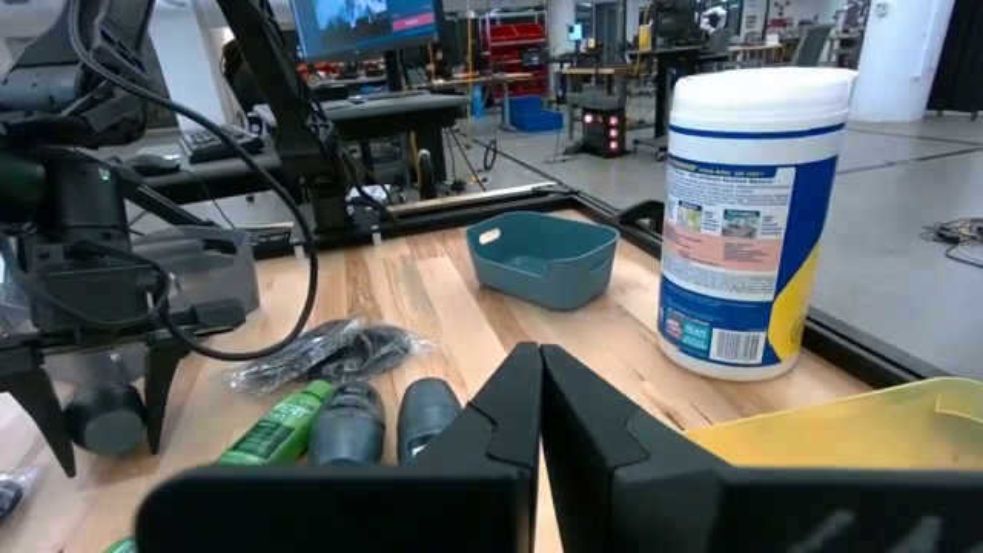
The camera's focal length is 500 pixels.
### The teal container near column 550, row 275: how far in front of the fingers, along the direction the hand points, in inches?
13.7 inches

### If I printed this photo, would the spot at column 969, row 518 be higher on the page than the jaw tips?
no

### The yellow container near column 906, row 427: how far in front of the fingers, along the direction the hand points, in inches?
4.6 inches

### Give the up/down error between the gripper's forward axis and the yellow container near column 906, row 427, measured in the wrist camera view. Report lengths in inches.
4.2 inches down

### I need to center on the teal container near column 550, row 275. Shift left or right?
right

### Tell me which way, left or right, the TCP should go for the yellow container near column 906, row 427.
right

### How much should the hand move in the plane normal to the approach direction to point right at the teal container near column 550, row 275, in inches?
1.8 inches right, 4.2 inches down

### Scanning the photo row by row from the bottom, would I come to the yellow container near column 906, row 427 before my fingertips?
yes

